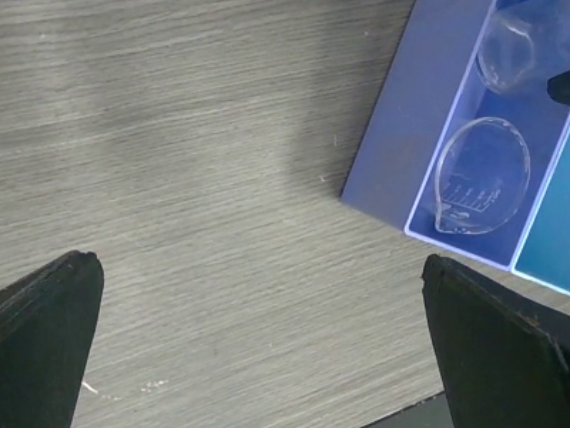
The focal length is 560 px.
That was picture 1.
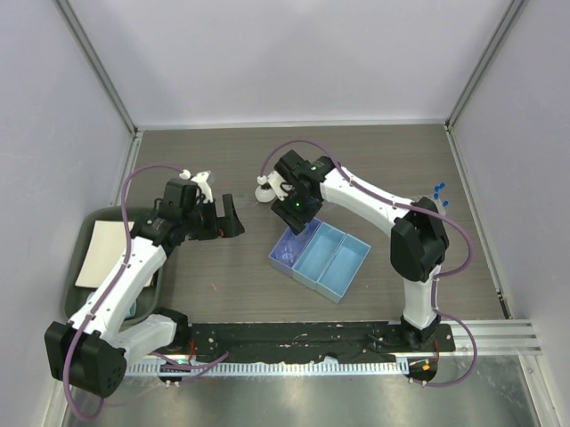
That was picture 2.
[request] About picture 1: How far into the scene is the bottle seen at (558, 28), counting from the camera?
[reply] 24.6 cm.
